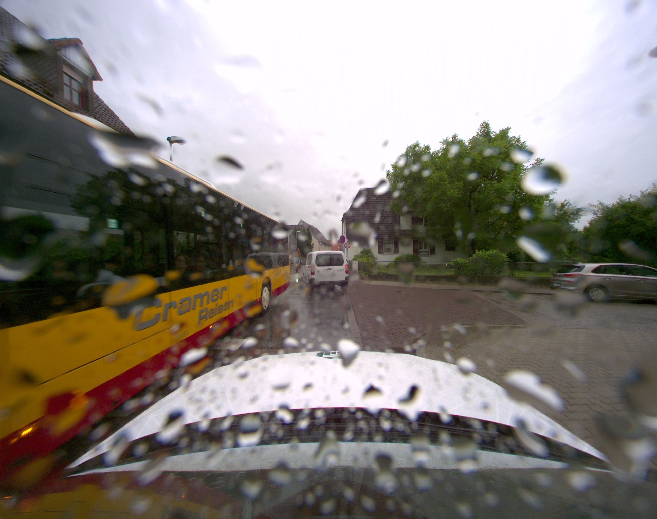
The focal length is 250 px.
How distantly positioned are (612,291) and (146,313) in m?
13.7

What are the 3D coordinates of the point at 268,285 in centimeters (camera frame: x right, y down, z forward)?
(-183, 76, 694)

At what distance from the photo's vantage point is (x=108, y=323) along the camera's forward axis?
6.89ft

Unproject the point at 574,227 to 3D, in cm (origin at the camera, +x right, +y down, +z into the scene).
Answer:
(2988, -373, 3044)

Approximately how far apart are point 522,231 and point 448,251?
6.52m

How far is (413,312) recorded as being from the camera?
7011 mm

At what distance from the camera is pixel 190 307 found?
3.22 metres

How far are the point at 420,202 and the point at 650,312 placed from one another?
1376cm

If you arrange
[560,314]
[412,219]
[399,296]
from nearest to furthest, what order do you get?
[560,314] < [399,296] < [412,219]

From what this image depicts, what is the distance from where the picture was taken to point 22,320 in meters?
1.54

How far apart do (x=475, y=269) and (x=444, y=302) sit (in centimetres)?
702

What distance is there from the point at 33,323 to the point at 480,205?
2145 cm

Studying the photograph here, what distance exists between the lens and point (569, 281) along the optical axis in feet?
31.4

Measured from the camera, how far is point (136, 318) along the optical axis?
93.5 inches

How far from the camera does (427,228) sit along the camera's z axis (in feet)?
82.1

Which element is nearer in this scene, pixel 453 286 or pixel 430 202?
pixel 453 286

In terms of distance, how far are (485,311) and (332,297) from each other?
5.57 meters

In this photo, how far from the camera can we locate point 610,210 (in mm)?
14850

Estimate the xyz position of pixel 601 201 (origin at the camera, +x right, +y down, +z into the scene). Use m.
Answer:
(17.70, -3.65, 16.19)

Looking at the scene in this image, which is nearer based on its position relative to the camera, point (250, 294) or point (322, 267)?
point (250, 294)

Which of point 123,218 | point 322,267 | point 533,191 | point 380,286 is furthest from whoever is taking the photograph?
point 533,191

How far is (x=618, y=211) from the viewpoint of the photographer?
48.1 feet

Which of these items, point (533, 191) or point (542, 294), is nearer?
point (542, 294)
